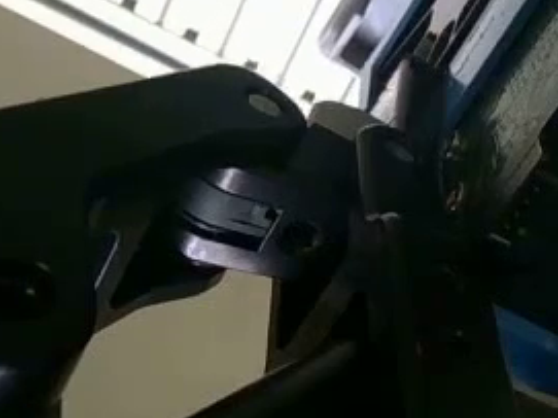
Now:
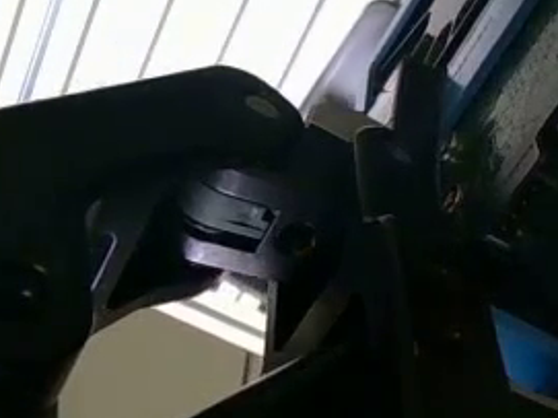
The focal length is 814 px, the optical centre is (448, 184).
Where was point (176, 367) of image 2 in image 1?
[206, 309]
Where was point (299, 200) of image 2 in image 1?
on the gripper
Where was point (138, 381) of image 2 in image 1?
[167, 325]
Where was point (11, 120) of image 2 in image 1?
on the gripper
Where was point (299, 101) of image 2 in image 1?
out of view
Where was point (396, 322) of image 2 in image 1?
on the gripper
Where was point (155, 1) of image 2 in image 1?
out of view
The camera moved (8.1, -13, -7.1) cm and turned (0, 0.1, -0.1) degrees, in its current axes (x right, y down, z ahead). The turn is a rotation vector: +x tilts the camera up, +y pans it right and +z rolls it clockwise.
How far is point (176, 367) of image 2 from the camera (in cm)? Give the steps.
In image 1: (206, 309)
Lens distortion: small
With the camera's turn undone = (206, 309) rotated by (0, -0.1, 0.1) degrees = (204, 309)
Parallax in y = 309 - 367 = -58 px
Pixels from centre = 309 - 184 = 125 px
Depth = (focal length · move down - pixels from centre · move ahead) / parallax = (814 · (-13) - 125 · (-7.1)) / (-58) = (-10582 - (-887.5)) / (-58) = -9694.5 / (-58) = 167.1 cm
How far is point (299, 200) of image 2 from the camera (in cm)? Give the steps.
In image 1: it moves with the camera, so can't triangulate
Depth ≈ 10.1 cm
